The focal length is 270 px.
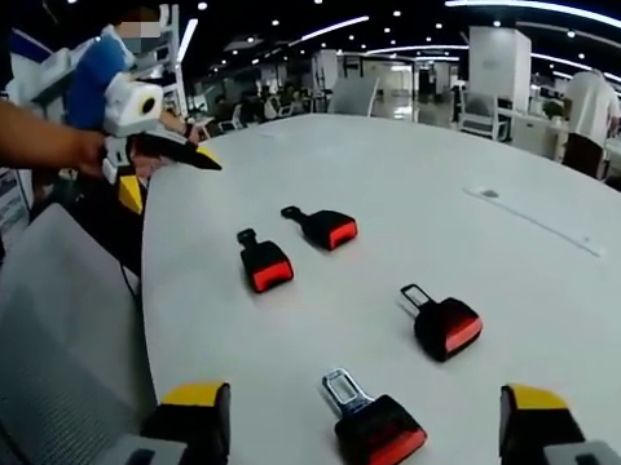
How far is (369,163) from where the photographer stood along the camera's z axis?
65.9 centimetres

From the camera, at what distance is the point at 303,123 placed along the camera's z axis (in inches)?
56.73

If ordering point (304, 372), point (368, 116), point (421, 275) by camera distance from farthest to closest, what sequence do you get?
point (368, 116) → point (421, 275) → point (304, 372)

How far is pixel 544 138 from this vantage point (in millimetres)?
2040

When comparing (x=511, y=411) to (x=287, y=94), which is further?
(x=287, y=94)

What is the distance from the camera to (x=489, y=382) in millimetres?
160

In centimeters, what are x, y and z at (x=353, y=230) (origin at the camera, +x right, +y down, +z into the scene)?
(5.7, -0.3, 35.6)

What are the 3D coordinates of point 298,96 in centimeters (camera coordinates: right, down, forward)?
(-36.5, -302.7, 552.5)

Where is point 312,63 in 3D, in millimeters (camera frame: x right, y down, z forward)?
(-125, -4412, 6147)

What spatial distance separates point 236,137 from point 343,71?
590.6cm

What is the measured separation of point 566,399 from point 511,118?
332.3cm

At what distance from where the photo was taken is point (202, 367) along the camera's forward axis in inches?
8.81

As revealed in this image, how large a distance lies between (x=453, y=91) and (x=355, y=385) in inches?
244.29

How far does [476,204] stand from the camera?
41.9 cm

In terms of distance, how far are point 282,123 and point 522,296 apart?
158.6cm

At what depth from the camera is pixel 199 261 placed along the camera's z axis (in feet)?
1.25

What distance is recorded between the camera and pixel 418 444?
4.82 inches

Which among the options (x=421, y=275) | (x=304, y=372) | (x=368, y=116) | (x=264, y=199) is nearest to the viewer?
(x=304, y=372)

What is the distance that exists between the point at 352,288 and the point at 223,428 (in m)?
0.22

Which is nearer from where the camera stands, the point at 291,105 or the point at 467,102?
the point at 467,102

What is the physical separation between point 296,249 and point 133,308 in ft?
0.85

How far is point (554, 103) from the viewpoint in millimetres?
1846

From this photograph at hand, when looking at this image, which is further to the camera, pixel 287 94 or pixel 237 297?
pixel 287 94
